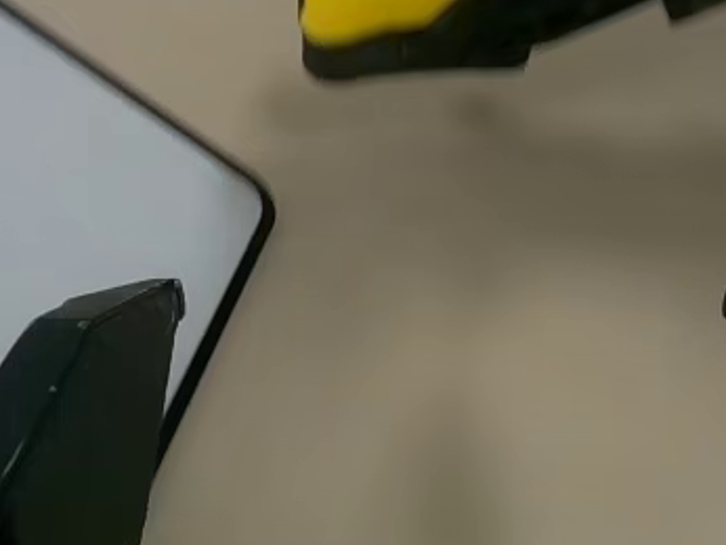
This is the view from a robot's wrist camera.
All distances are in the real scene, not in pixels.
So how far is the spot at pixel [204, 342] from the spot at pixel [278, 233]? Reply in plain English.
The estimated distance from the spot at pixel [278, 233] to the spot at pixel [204, 342] is 4.8 centimeters.
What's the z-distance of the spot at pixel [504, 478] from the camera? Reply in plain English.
From the viewpoint of this photo, the spot at pixel [504, 478] is 19.4 centimeters away.
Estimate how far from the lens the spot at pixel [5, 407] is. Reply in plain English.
The spot at pixel [5, 407] appears at a camera distance of 6.7 centimeters.
